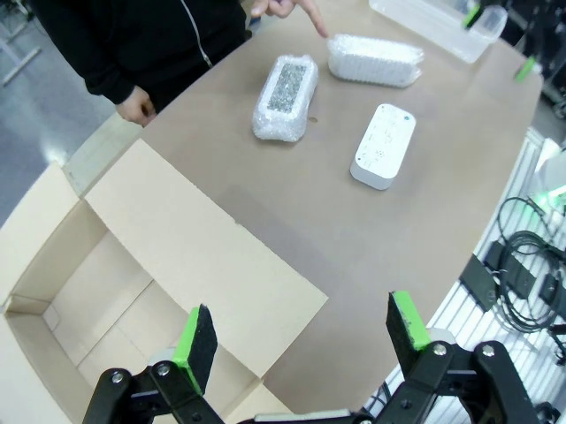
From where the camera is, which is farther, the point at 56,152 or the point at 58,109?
the point at 58,109

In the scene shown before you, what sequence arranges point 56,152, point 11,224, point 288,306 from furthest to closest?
point 56,152
point 11,224
point 288,306

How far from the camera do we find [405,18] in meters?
0.596

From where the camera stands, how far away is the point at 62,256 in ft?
1.405

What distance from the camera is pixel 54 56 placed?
182.2 centimetres

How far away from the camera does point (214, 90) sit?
22.68 inches

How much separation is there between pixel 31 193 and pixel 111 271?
0.637 ft

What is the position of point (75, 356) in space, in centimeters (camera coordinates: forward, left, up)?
(42.7, 35.2, -24.1)

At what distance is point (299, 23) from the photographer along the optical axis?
63.0 centimetres

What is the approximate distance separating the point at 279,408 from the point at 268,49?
631mm

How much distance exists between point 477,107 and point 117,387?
2.322 feet

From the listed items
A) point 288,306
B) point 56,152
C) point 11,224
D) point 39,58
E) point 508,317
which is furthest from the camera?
point 39,58

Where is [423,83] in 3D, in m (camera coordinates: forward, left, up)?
(0.566, -0.286, 0.267)

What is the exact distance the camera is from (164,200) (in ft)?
1.290

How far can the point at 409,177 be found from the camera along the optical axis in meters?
0.506

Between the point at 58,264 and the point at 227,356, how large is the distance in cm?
31.2

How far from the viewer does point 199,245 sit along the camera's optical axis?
0.374m

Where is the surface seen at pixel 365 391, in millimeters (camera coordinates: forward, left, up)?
(408, -122, -258)

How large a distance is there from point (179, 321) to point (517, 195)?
2.580 feet

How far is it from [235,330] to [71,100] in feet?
6.735

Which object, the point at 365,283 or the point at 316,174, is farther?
the point at 316,174

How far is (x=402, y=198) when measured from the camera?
19.50 inches

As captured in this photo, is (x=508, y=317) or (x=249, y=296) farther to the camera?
(x=508, y=317)
